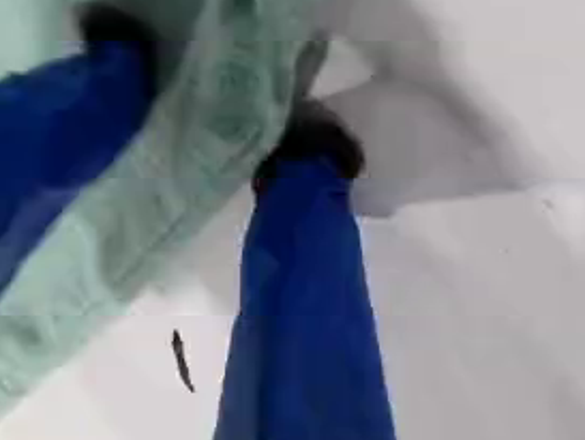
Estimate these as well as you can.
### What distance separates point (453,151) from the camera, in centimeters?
Roughly 15.9 cm.

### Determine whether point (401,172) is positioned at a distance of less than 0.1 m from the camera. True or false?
false

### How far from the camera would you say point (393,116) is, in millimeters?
162 mm from the camera.

